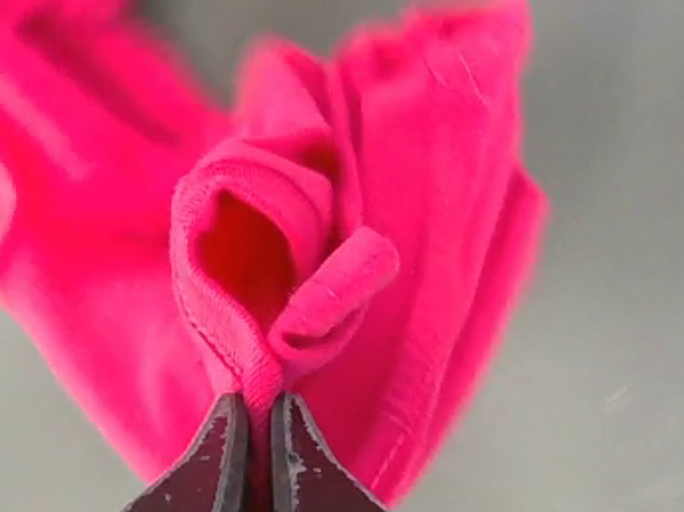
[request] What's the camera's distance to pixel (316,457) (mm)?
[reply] 106
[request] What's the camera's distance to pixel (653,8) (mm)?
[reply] 400
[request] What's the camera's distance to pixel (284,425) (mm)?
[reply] 120
